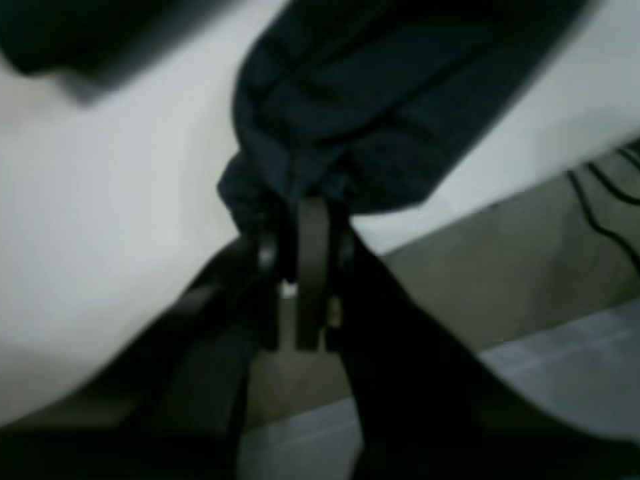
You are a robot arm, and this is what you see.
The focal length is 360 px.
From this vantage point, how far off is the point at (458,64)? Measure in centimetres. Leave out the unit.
11.5
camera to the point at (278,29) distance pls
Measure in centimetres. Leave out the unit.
10.5
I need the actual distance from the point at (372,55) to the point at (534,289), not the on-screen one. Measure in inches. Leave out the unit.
47.9
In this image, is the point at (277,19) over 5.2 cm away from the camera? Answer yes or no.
yes
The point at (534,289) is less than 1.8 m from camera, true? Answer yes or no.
yes
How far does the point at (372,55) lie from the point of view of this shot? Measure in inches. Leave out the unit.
4.4
